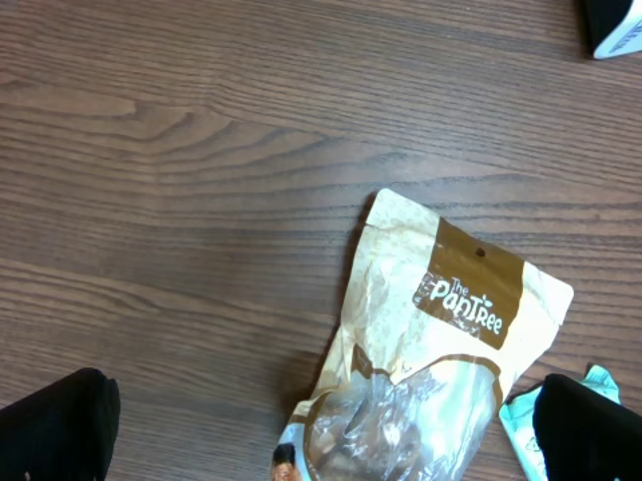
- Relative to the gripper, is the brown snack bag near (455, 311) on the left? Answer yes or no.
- No.
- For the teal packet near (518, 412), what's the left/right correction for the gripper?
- 14 cm right.
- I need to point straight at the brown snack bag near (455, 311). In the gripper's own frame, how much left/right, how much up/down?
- 8 cm right; 8 cm down.
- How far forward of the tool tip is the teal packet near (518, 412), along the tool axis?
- 14 cm.
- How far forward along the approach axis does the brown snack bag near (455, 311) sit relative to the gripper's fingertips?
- 14 cm.
